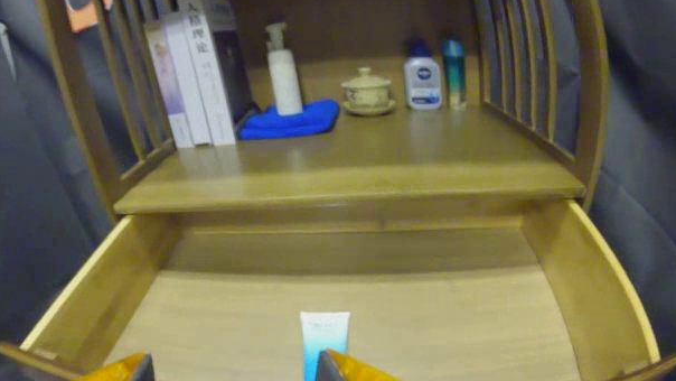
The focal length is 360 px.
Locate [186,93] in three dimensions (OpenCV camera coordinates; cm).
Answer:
(-21.6, -17.0, 48.4)

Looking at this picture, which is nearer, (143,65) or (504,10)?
(504,10)

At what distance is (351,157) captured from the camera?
0.439m

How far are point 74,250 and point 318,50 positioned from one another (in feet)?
3.886

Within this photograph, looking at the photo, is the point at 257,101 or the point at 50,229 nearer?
the point at 257,101

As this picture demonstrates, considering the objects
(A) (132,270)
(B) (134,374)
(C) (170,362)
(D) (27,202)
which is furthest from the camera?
(D) (27,202)

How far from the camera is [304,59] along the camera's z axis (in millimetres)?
608

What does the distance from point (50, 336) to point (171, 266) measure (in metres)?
0.222

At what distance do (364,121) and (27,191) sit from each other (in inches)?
42.96

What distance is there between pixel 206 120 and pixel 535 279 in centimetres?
51.5

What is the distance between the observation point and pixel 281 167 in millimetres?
426

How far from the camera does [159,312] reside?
35.1cm

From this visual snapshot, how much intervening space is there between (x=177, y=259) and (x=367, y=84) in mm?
419

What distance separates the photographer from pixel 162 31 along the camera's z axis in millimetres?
433

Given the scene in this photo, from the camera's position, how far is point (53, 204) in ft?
3.170

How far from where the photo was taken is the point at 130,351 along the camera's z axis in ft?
0.958

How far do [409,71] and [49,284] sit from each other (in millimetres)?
1347

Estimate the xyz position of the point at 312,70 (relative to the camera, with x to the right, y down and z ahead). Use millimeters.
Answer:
(-34, -248, 617)

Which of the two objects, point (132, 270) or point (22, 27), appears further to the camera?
point (22, 27)

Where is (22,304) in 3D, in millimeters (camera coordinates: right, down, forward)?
(-1043, 443, 811)

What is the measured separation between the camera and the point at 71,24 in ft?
0.946

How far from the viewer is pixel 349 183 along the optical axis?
37.5 cm

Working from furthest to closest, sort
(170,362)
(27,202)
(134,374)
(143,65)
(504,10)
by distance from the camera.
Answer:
(27,202) > (143,65) > (504,10) > (170,362) > (134,374)
